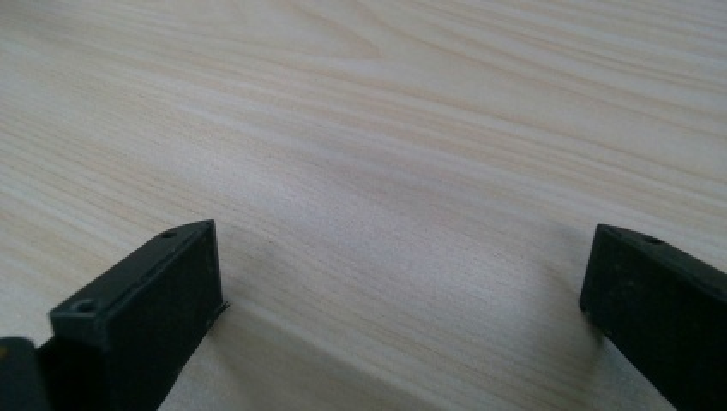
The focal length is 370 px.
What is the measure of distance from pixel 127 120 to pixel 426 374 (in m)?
0.124

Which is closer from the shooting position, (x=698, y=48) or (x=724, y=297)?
(x=724, y=297)

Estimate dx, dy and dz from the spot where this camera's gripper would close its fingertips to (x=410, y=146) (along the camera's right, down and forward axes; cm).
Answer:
(0.7, -2.6, 0.8)

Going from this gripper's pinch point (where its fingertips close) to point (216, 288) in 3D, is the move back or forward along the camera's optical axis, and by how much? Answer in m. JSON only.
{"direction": "back", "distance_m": 0.021}

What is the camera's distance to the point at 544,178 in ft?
0.378

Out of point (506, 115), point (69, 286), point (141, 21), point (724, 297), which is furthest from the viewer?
point (141, 21)

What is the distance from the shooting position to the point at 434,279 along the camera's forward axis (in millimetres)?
102

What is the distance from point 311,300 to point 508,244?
0.058 meters

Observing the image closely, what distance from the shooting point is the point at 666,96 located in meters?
0.128

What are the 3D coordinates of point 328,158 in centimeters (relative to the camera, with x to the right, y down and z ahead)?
(-1.1, -1.5, 11.9)

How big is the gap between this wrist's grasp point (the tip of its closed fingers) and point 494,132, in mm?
47

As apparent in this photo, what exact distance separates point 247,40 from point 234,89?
0.025 meters

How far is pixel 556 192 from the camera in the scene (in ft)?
0.371

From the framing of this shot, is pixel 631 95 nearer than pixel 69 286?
No

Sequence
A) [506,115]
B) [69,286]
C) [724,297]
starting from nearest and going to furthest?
1. [724,297]
2. [69,286]
3. [506,115]

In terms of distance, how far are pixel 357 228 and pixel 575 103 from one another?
0.088 metres

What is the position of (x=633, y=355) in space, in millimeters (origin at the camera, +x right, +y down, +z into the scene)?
(52, 29, 71)

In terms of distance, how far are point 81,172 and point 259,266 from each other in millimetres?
68

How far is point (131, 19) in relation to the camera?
0.485 ft

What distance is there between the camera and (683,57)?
13.6cm

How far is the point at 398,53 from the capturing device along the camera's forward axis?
0.455 feet

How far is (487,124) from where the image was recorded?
0.408ft

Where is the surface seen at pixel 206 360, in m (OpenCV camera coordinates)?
(-0.040, 0.040, 0.094)

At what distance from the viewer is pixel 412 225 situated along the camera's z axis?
10.9cm

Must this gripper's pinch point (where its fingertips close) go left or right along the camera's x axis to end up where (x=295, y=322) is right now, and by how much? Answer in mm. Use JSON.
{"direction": "left", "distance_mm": 26}

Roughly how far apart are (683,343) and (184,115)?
0.142 metres

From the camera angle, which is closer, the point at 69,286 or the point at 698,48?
the point at 69,286
